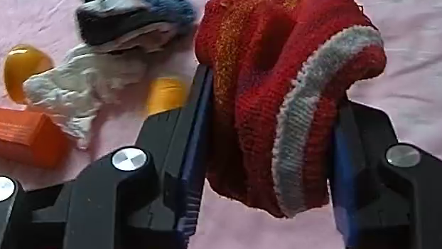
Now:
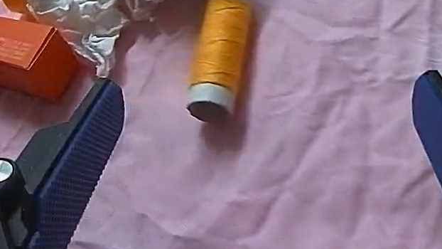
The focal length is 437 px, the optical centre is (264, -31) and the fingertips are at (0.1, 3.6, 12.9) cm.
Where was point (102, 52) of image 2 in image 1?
[82, 129]
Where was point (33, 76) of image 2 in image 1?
[34, 151]
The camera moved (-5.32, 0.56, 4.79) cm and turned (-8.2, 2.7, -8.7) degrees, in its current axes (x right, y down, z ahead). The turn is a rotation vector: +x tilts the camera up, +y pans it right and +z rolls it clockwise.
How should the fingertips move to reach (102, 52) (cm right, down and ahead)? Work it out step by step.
Match in image 1: (82, 129)
Lens distortion: too large to triangulate
Depth by eye ~ 17.1 cm
Right of the camera ~ -6.7 cm
Down from the camera ~ 3.5 cm
From the fingertips = (right, down, depth) - fingertips = (-6.7, 3.5, 17.1) - (0.1, 3.6, 12.9) = (-6.8, -0.1, 4.2) cm
Between the fingers? no
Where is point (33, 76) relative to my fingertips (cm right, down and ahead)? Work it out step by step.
Match in image 1: (34, 151)
Lens distortion: too large to triangulate
Depth by eye ~ 15.5 cm
Right of the camera ~ -9.3 cm
Down from the camera ~ 4.3 cm
From the fingertips = (right, down, depth) - fingertips = (-9.3, 4.3, 15.5) - (0.1, 3.6, 12.9) = (-9.4, 0.7, 2.6) cm
Between the fingers? no
